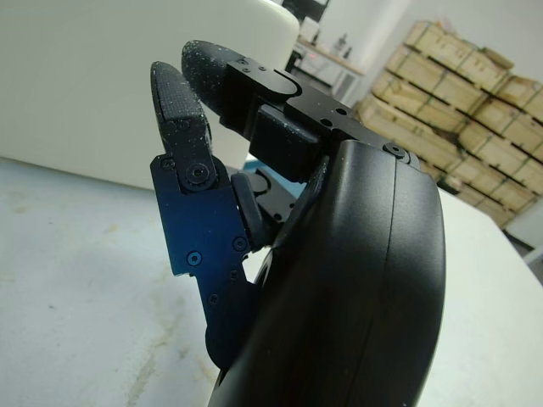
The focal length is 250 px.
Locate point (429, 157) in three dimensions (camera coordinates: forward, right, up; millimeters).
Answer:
(2667, 1763, 440)

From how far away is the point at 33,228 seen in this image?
0.539ft

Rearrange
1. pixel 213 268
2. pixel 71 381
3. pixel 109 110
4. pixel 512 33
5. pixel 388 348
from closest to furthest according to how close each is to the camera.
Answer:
pixel 388 348, pixel 213 268, pixel 71 381, pixel 109 110, pixel 512 33

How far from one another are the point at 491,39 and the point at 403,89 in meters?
1.05

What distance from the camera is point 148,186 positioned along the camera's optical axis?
21.9 centimetres

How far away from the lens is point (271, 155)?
0.318 feet

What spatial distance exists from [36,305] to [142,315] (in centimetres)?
5.5

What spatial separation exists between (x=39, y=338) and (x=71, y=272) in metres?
0.04

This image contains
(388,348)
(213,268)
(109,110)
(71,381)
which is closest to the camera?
(388,348)

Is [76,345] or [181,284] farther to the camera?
[181,284]

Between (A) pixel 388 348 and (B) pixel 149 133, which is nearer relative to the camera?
(A) pixel 388 348

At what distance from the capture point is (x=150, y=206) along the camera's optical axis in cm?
21.8

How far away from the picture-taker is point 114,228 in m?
0.19

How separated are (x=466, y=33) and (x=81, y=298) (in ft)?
12.04

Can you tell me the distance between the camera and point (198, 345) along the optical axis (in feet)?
0.51

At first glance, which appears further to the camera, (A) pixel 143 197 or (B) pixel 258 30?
(A) pixel 143 197

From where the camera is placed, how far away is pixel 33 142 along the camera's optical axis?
0.18m

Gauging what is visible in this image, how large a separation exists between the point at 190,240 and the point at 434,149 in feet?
10.42

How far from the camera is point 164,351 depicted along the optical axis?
14.5 cm

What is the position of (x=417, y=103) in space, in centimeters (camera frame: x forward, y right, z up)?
(256.9, 157.1, 96.5)

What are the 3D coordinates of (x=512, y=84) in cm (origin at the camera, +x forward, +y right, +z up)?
(239.1, 243.6, 111.4)

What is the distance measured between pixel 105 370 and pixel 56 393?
2.1cm

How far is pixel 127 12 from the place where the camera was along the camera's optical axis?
14.4cm
